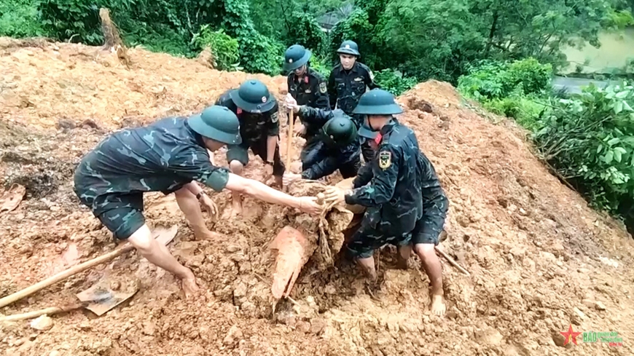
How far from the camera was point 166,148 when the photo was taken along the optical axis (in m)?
3.12

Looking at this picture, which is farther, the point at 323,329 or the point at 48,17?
the point at 48,17

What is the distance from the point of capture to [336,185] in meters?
4.42

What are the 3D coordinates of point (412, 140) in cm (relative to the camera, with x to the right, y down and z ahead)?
(67, -27, 336)

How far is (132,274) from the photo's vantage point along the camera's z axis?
12.2 ft

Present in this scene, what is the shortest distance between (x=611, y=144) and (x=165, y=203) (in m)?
5.58

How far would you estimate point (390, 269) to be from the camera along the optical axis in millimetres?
4004

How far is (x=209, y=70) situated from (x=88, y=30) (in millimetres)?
2604

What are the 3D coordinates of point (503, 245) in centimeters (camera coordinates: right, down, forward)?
(185, 67, 472)

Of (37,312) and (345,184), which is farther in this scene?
(345,184)

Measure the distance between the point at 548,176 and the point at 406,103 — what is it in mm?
2658

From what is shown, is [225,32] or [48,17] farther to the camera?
[225,32]

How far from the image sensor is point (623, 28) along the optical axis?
16375mm

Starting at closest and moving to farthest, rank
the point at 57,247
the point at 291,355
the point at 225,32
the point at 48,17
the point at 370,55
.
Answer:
1. the point at 291,355
2. the point at 57,247
3. the point at 48,17
4. the point at 225,32
5. the point at 370,55

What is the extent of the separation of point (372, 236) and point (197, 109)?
14.8 ft

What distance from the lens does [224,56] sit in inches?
418

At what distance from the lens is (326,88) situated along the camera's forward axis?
518 cm

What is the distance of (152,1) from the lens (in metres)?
11.3

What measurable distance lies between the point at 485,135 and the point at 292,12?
10271 mm

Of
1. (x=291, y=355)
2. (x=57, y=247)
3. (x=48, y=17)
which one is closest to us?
(x=291, y=355)

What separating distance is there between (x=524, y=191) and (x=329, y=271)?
3441 mm

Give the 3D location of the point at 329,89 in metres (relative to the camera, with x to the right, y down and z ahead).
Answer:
(0.17, -1.15, 6.22)

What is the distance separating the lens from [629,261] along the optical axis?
18.7 feet
